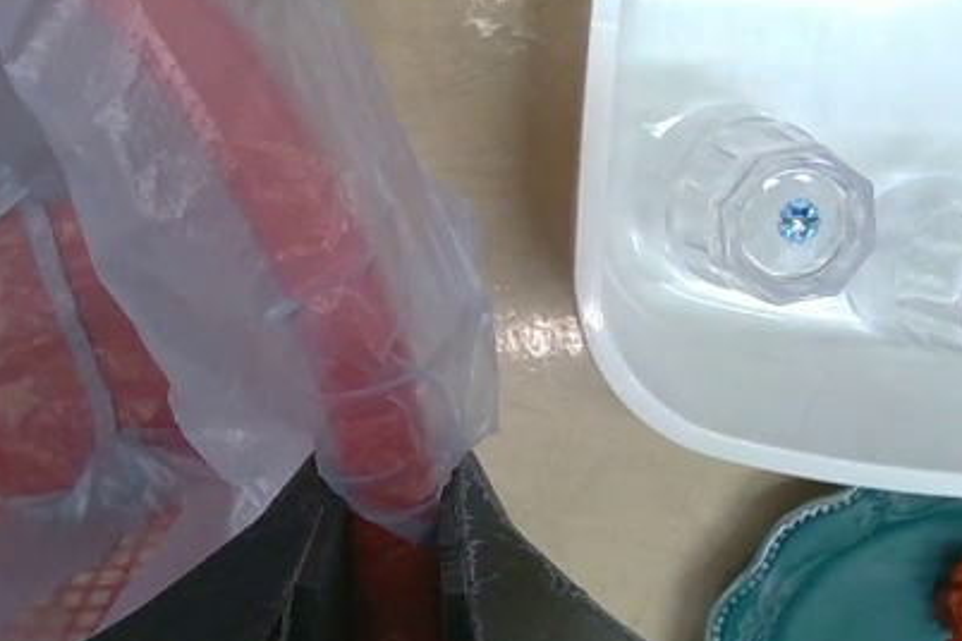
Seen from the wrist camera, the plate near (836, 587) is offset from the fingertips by 6.4 inches to the right.
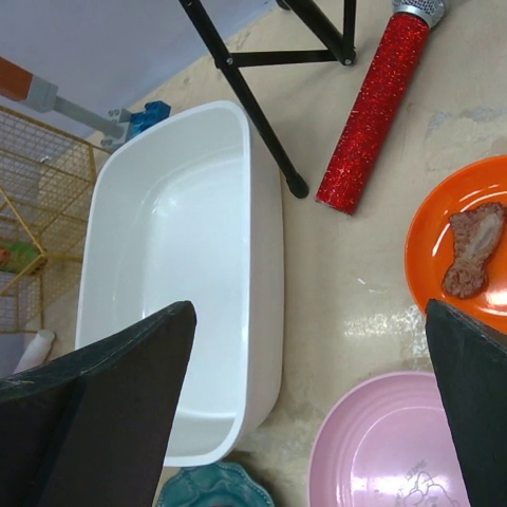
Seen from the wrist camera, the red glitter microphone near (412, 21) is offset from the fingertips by 3.5 inches to the right.
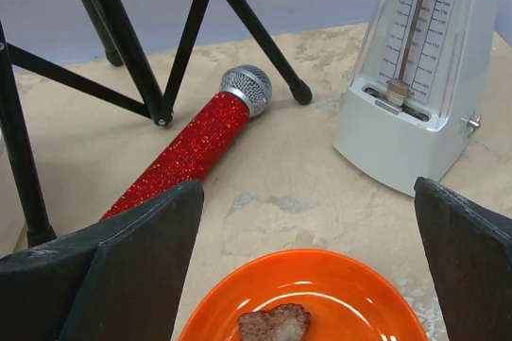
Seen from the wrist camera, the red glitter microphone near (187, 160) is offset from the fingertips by 3.8 inches to the left.
